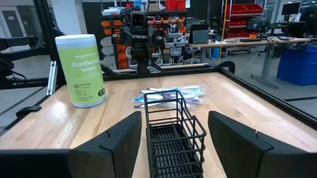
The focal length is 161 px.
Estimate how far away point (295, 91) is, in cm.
247.1
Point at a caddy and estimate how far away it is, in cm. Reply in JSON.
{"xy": [171, 130], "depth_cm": 37.3}
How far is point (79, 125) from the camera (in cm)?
41.9
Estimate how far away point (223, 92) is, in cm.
56.8
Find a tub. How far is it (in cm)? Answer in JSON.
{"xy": [80, 69], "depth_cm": 45.9}
